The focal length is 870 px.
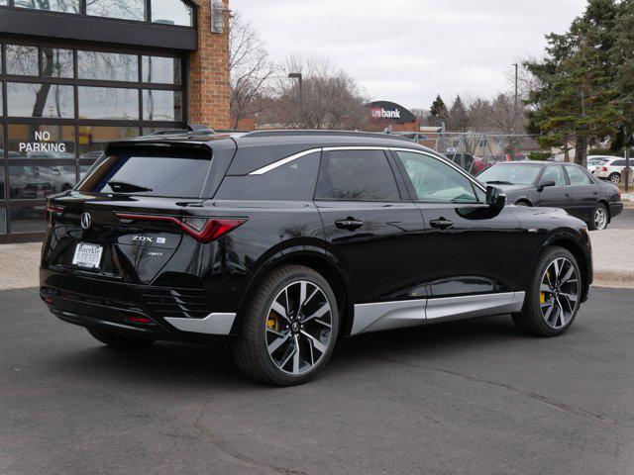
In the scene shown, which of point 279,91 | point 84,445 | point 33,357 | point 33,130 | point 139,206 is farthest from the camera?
point 279,91

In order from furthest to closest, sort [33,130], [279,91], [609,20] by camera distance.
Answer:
[279,91] > [609,20] > [33,130]

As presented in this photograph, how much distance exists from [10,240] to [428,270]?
31.5 feet

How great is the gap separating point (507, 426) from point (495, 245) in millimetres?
2337

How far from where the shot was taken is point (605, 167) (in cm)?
4856

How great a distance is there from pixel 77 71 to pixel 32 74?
30.8 inches

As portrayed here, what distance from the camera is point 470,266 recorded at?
22.3ft

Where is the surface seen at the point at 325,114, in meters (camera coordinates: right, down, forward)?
(0.47, -6.90, 48.56)

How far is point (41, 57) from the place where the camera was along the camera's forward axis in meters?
14.2

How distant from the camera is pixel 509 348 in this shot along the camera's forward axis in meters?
7.01

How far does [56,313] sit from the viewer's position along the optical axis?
5.88m

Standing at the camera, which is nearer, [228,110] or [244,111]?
[228,110]

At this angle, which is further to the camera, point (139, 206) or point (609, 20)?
point (609, 20)

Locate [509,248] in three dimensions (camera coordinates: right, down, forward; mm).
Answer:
(1574, 93, 7086)

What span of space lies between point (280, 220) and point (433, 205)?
1538 mm

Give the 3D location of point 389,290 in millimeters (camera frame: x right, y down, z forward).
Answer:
(522, 380, 6219)

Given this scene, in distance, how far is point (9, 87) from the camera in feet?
45.7

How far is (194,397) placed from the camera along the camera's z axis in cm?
538

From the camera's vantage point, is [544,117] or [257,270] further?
[544,117]

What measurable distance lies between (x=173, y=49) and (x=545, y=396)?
38.3ft

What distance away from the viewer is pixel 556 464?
4.31m

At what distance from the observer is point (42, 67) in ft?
46.7

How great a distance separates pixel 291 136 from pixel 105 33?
940cm
